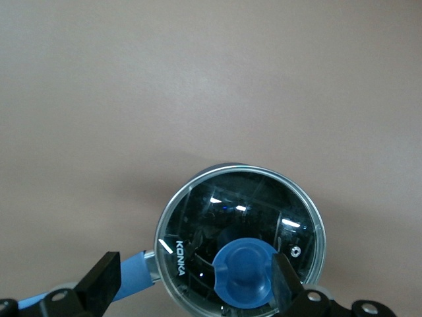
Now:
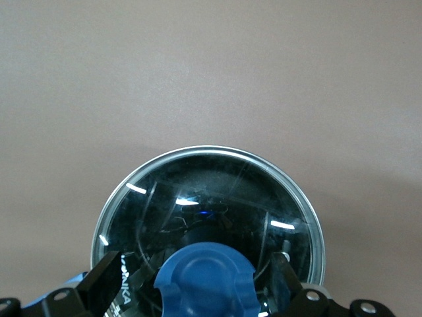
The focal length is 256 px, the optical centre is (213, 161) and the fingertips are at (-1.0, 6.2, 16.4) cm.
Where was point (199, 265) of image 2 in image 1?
[241, 252]
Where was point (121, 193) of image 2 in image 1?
[179, 197]
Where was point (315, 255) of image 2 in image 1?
[318, 250]
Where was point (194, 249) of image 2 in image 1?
[240, 242]
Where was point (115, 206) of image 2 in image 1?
[174, 205]
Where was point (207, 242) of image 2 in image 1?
[248, 237]
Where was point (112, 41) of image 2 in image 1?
[165, 64]
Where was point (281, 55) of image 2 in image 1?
[300, 86]
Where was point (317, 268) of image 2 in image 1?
[318, 259]
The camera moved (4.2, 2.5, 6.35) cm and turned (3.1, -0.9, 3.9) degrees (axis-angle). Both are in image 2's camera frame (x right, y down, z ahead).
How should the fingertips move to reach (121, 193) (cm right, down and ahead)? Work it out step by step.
Match in image 1: (179, 197)
Lens distortion: small
With the camera's turn undone = (179, 197) rotated by (-3.1, 0.9, -3.9) degrees = (186, 213)
Parallax in x = 186 - 121 = 65 px
Pixels from centre = 186 - 213 = -27 px
Depth = (focal length · move right - pixels from centre · move ahead) / parallax = (256 · 4.2 - (-27) · 6.35) / 65 = (1075.2 - (-171.45)) / 65 = 1246.65 / 65 = 19.2 cm
Right of the camera = (x - centre x) · depth / focal length = (121 - 213) · 19.2 / 256 = -6.9 cm
Down from the camera = (y - centre y) · depth / focal length = (193 - 161) · 19.2 / 256 = 2.4 cm
Offset = (right, down, depth) - fingertips = (-6.9, 2.4, 19.2) - (-1.0, 6.2, 16.4) = (-5.9, -3.8, 2.8) cm
If I closed now, would that point be between the fingertips? no
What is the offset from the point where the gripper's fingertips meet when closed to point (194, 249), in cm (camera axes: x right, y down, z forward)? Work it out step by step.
Match in image 1: (240, 242)
Lens distortion: small
With the camera's turn undone = (240, 242) rotated by (-3.1, 0.9, -3.9) degrees = (251, 255)
Parallax in x = 251 - 194 = 57 px
Pixels from centre = 251 - 213 = 38 px
Depth = (focal length · move right - pixels from centre · move ahead) / parallax = (256 · 4.2 - 38 · 6.35) / 57 = (1075.2 - 241.3) / 57 = 833.9 / 57 = 14.6 cm
Right of the camera = (x - centre x) · depth / focal length = (194 - 213) · 14.6 / 256 = -1.1 cm
Down from the camera = (y - centre y) · depth / focal length = (249 - 161) · 14.6 / 256 = 5.0 cm
Offset = (right, down, depth) - fingertips = (-1.1, 5.0, 14.6) - (-1.0, 6.2, 16.4) = (-0.1, -1.2, -1.8) cm
If I closed now, would that point be between the fingertips? maybe
